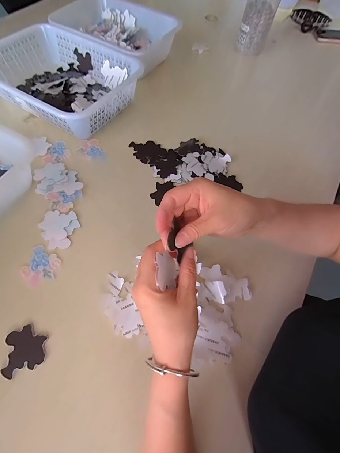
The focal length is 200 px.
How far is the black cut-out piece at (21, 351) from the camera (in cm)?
30.2
